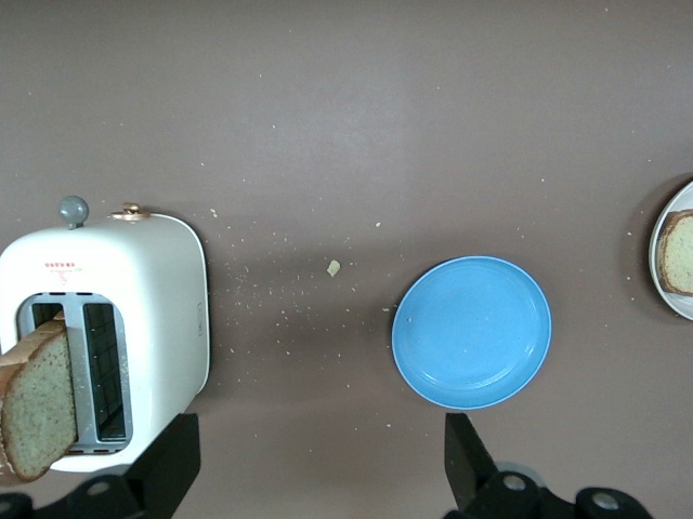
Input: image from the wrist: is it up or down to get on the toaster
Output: Up.
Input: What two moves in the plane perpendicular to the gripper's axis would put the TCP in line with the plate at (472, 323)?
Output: Right by 6.4 inches / down by 1.8 inches.
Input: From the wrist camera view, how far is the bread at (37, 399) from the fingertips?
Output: 11.2 inches.
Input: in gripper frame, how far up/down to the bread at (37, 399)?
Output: Down by 2.2 inches.
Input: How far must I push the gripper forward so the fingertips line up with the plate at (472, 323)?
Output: 14.2 inches.
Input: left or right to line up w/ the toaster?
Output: Left.
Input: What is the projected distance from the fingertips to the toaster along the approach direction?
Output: 7.3 inches.
